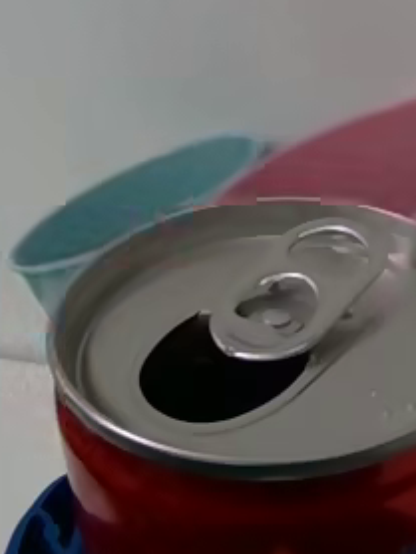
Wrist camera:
farther from camera: the spot at 128,170 than the spot at 399,180? True or false?
True.

Estimate how far the spot at 26,339 lies from the spot at 399,180 in the physical scene. [cm] No need to be exact.
55 cm.

closer to camera: the spot at 78,122 or the spot at 281,84?
The spot at 281,84.

How far into the scene is the spot at 26,339, counting from the camera (cm)? No need to be exact.
87 cm.

